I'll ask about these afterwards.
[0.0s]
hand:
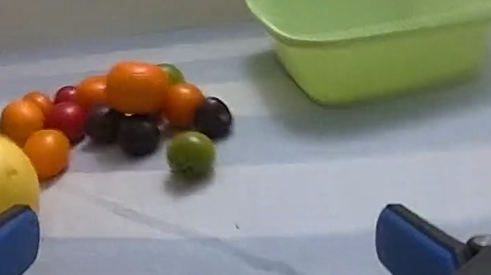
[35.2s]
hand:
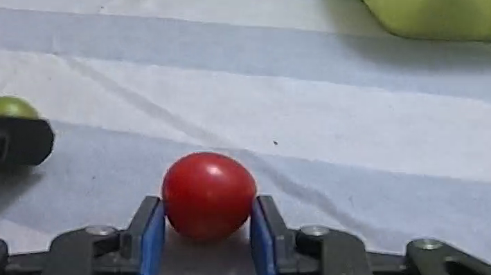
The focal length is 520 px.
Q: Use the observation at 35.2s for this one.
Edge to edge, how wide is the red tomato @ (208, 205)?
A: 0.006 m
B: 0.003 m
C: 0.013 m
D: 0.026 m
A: D
